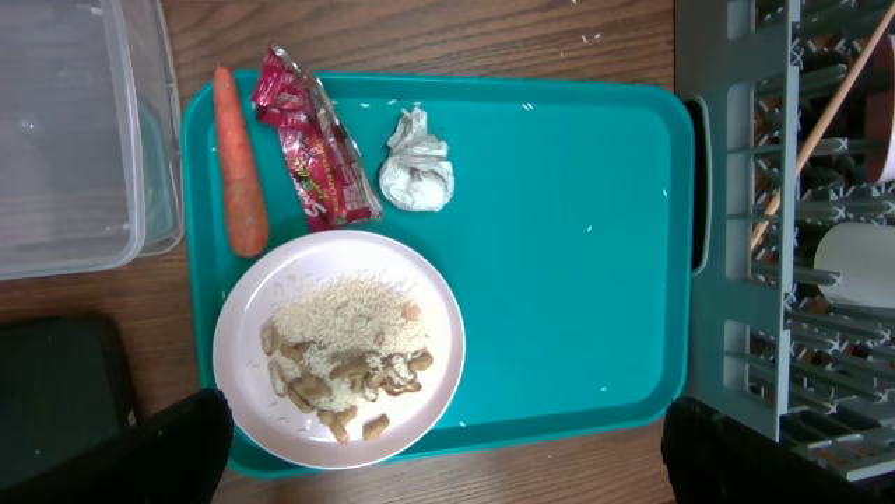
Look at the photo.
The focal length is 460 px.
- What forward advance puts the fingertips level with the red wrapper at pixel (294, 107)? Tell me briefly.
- 9.4 inches or so.
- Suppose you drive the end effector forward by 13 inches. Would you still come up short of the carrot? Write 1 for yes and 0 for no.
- 0
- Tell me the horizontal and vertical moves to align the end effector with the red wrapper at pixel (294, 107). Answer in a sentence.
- Shift it 4.0 inches left and 1.1 inches up.
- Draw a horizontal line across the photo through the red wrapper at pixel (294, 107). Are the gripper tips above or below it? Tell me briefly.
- The gripper tips appear below the red wrapper at pixel (294, 107) in the photo.
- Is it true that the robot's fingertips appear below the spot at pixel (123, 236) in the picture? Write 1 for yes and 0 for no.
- 1.
